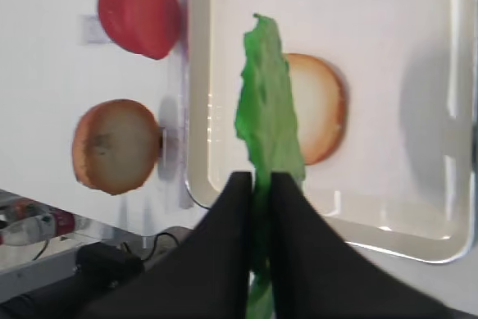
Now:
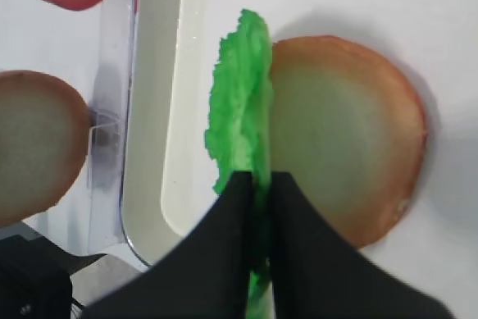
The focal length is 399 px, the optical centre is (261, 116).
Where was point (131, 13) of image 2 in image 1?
[181, 63]
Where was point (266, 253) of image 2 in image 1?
on the gripper
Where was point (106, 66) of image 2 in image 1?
[167, 99]
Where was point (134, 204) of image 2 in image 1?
[192, 175]
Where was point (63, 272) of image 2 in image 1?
[138, 257]
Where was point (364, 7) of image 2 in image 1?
[306, 37]
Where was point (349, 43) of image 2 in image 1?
[301, 54]
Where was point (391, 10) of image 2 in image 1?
[319, 35]
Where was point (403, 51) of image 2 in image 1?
[328, 54]
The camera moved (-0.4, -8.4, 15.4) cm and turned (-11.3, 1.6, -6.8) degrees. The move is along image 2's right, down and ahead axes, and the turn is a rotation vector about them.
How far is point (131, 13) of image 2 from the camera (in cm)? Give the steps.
Same point in image 1: (181, 63)
Lens distortion: small
Corrected for the turn = (181, 63) rotated by (11.3, -1.6, 6.8) degrees = (177, -31)
Parallax in x = 177 − 131 = 46 px
Pixels from centre = 177 − 261 = -84 px
Depth = (focal length × move right − pixels from centre × move ahead) / parallax = (399 × (-0.4) − (-84) × 15.4) / 46 = (-159.6 − (-1293.6)) / 46 = 1134 / 46 = 24.7 cm
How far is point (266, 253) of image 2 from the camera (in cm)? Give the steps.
Same point in image 1: it moves with the camera, so can't triangulate
Depth by eye ≈ 11.1 cm
